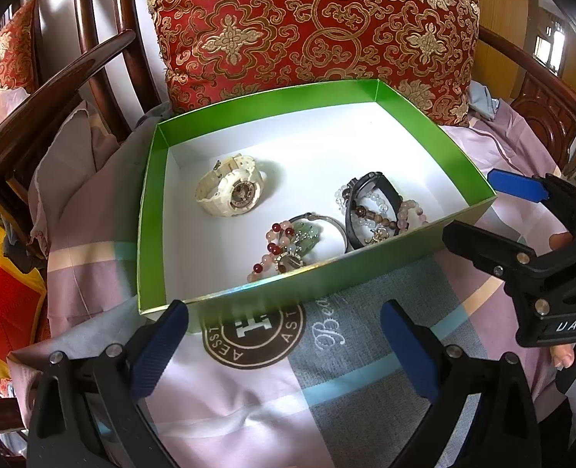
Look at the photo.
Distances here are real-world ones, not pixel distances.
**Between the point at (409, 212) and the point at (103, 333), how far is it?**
~0.266 metres

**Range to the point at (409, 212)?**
~0.189 metres

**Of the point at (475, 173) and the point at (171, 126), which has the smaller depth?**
the point at (475, 173)

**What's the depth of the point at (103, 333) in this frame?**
~0.123 metres

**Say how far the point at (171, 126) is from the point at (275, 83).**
~0.124 metres

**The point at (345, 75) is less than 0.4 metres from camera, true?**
yes

